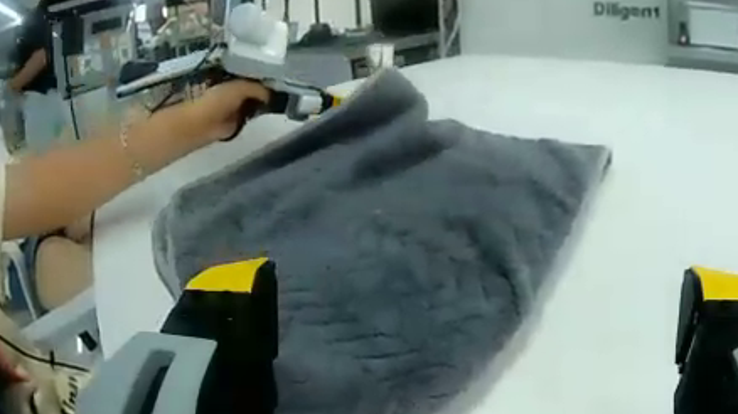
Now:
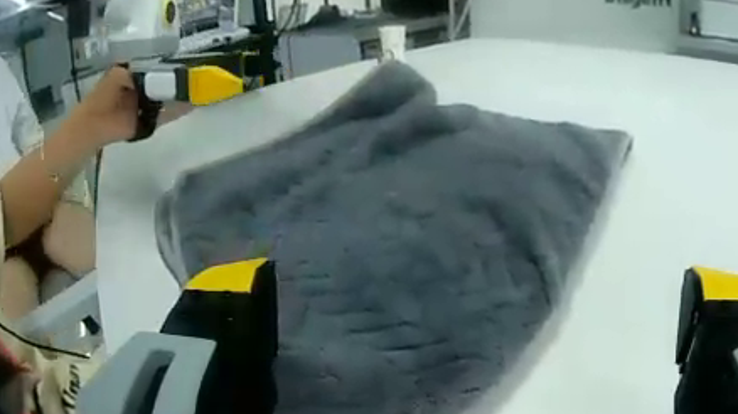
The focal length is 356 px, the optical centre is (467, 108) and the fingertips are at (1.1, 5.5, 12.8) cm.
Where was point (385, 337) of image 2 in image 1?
[362, 346]
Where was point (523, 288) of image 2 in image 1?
[493, 301]
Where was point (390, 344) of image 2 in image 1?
[366, 353]
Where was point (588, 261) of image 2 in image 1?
[562, 274]
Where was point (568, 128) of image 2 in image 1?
[547, 144]
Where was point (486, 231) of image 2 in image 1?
[461, 246]
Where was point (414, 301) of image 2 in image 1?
[390, 313]
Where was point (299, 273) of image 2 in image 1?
[284, 287]
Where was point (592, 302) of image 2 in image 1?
[567, 312]
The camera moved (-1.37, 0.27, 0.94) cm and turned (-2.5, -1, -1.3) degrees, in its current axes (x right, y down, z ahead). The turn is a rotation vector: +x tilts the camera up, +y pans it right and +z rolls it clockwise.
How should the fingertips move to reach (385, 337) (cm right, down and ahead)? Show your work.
Same point in image 1: (362, 346)
Lens distortion: too large to triangulate
Depth ≈ 14.1 cm
Right of the camera ≈ -3.9 cm
Down from the camera ≈ 10.9 cm
From the fingertips = (right, down, depth) - fingertips = (-3.9, 10.9, 14.1) - (1.1, 5.5, 12.8) = (-5.0, 5.4, 1.3) cm
Would the fingertips close on that exact spot? no
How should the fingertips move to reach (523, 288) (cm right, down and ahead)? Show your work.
Same point in image 1: (493, 301)
Lens distortion: large, but it mostly cancels out here
Without the rotation = (493, 301) rotated by (2.5, 1, 1.3) degrees = (494, 282)
Parallax in x = 494 - 523 = -29 px
Pixels from centre = 494 - 467 = 27 px
Depth = (focal length * move right - pixels from centre * move ahead) / parallax = (356 * (-1.37) - 27 * 0.94) / (-29) = (-487.72 - 25.38) / (-29) = -513.1 / (-29) = 17.7 cm
Right of the camera ≈ 3.1 cm
Down from the camera ≈ 10.0 cm
From the fingertips = (right, down, depth) - fingertips = (3.1, 10.0, 17.7) - (1.1, 5.5, 12.8) = (2.0, 4.5, 4.9) cm
Would the fingertips close on that exact spot? no
